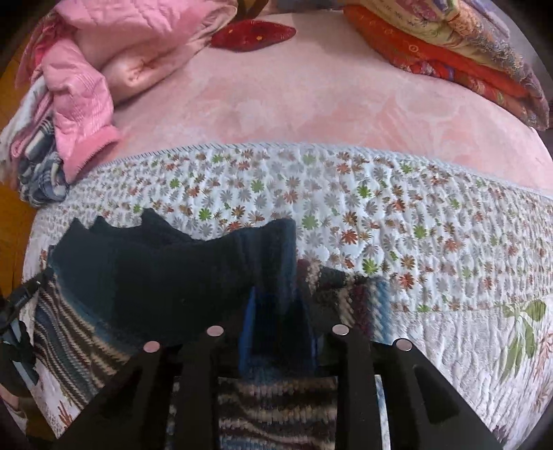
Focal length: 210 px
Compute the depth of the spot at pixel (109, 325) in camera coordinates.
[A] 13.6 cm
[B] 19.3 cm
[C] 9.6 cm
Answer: [A]
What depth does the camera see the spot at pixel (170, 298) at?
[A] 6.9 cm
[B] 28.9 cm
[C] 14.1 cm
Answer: [C]
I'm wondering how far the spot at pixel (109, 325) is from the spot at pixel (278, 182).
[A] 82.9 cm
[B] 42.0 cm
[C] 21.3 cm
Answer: [C]
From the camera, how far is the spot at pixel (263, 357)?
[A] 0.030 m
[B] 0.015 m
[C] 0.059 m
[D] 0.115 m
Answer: [D]
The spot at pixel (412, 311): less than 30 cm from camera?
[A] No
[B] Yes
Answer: [B]
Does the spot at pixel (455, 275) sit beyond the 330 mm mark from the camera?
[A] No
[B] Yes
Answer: [A]
